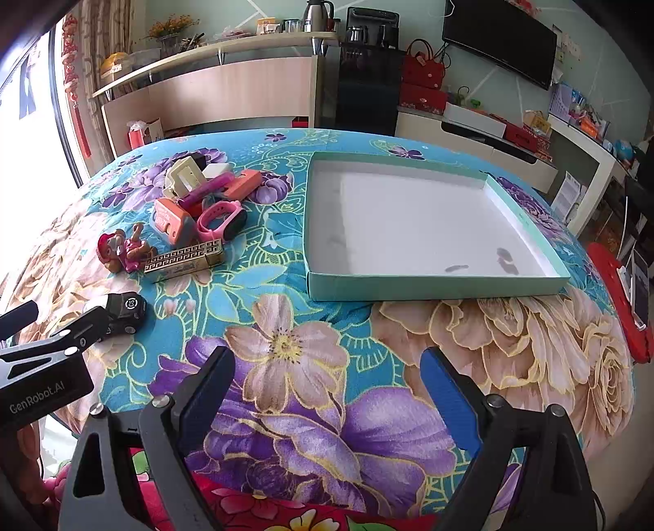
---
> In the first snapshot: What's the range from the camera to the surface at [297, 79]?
about 108.4 centimeters
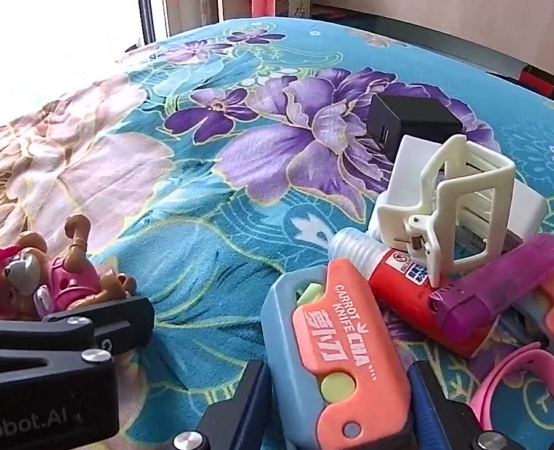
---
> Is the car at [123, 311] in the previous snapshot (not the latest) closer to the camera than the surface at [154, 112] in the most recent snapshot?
yes
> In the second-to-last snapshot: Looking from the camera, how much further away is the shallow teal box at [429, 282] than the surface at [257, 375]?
about 2.6 centimeters
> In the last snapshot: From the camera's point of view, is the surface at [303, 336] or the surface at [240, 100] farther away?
the surface at [240, 100]
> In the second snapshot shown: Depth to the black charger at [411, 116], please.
about 21.3 centimeters
